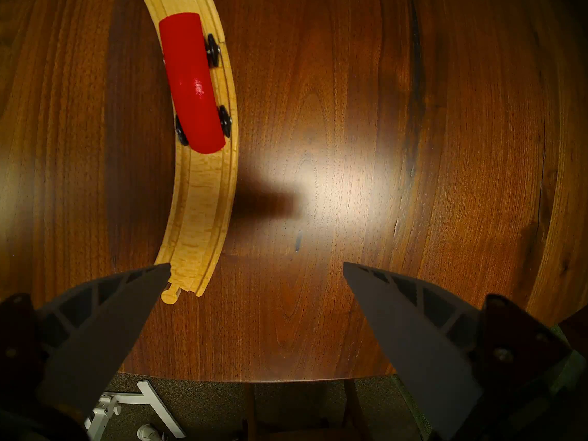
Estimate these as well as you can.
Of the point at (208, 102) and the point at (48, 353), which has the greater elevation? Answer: The point at (48, 353)
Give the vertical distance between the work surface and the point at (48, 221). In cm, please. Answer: 0.0 centimeters
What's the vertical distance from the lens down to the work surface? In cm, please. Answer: 17.4 centimeters
